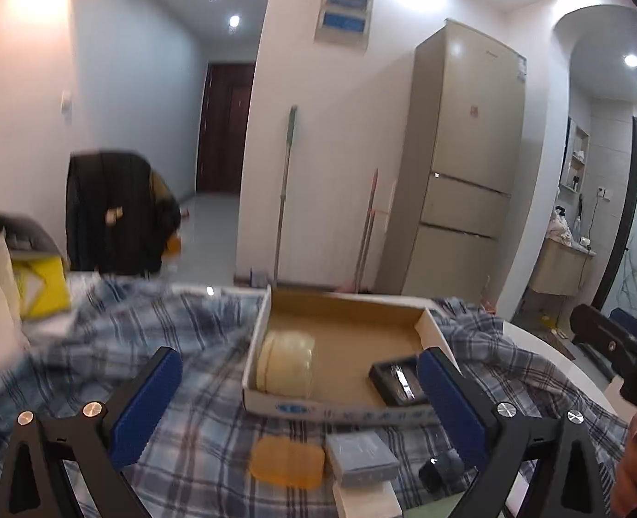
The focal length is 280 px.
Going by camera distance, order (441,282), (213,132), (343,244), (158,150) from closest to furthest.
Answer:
(441,282) → (343,244) → (158,150) → (213,132)

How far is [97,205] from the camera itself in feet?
3.474

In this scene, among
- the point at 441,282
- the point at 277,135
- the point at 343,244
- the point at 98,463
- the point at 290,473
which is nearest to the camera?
the point at 98,463

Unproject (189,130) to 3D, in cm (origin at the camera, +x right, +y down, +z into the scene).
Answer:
(-179.0, -183.3, 339.0)

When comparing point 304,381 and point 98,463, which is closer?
point 98,463

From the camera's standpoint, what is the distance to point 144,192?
1174mm

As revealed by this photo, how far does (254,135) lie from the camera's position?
4.990ft

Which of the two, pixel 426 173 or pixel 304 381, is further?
pixel 426 173

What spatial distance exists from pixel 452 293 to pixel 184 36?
12.614 ft

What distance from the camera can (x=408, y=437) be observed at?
0.790ft

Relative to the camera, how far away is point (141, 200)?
116.8cm

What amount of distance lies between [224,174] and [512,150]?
386.7cm

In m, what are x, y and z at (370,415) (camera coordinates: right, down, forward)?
(0.052, 0.148, 0.238)

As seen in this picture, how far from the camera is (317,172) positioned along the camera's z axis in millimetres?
1628

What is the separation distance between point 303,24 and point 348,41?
290mm

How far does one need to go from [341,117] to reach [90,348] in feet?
5.363

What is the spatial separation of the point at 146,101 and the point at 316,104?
1.914 metres

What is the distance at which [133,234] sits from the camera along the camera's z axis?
3.818ft

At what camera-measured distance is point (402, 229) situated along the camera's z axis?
151.8cm

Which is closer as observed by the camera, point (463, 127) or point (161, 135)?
point (463, 127)

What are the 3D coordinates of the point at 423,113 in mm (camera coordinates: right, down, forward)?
(556, -756, 1266)

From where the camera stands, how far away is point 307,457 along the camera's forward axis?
0.197 meters

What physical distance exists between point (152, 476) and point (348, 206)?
1.668 metres
